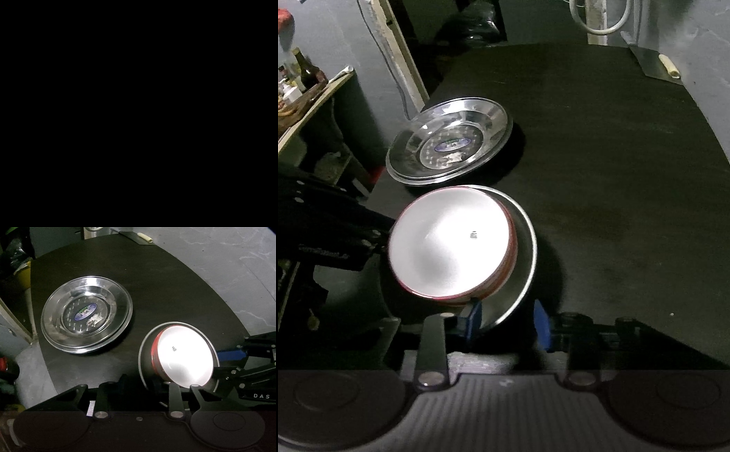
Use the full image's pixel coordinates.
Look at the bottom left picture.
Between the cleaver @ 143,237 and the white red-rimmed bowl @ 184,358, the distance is 55cm.
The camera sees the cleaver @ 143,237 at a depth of 41cm.
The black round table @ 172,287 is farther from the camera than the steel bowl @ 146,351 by 14cm.
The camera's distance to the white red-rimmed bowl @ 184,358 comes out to 16cm.
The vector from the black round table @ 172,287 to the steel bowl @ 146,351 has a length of 23cm.
